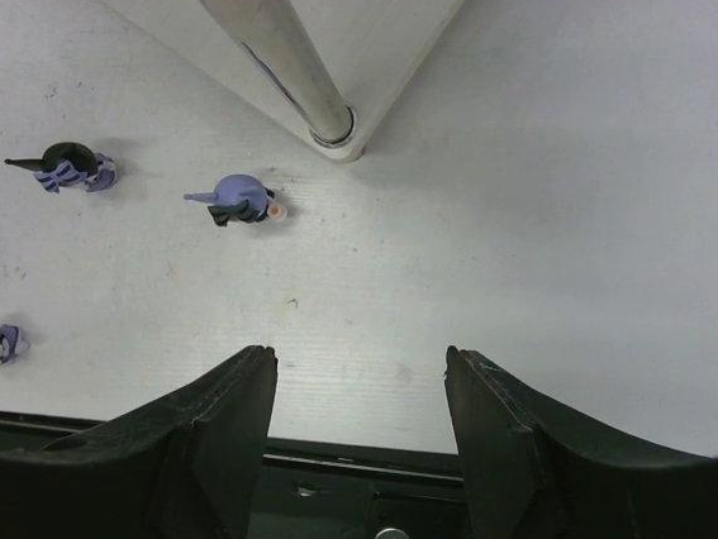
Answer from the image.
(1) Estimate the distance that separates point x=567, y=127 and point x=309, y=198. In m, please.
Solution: 0.192 m
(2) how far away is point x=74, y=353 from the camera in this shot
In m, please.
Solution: 0.403 m
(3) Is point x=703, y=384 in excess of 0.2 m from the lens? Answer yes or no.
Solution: yes
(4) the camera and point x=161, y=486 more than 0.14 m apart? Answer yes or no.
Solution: no
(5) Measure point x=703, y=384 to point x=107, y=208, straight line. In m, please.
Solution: 0.462 m
